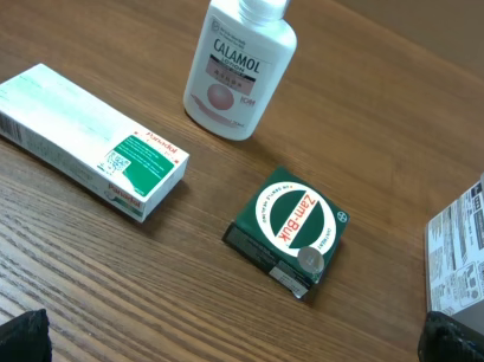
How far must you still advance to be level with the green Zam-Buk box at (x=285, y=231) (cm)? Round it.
13 centimetres
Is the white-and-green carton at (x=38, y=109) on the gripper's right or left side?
left
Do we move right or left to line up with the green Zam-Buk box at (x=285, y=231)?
right
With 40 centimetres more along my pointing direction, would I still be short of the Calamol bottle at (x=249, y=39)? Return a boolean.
false
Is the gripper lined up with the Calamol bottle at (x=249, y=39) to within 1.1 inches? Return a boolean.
false
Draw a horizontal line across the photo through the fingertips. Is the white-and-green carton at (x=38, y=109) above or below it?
above
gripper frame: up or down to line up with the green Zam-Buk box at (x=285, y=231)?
down
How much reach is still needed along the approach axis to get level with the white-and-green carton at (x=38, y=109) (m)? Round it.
0.16 metres
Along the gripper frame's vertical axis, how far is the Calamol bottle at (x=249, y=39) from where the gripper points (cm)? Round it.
5 centimetres up
